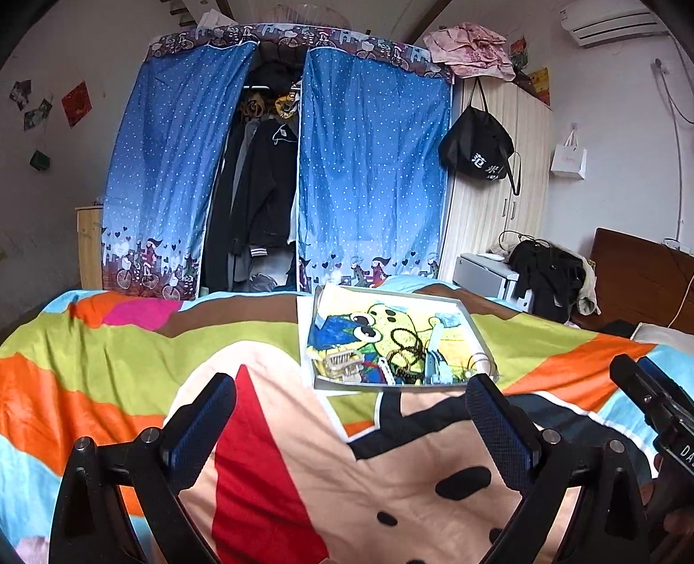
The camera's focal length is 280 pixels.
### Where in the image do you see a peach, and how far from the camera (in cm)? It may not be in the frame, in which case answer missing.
missing

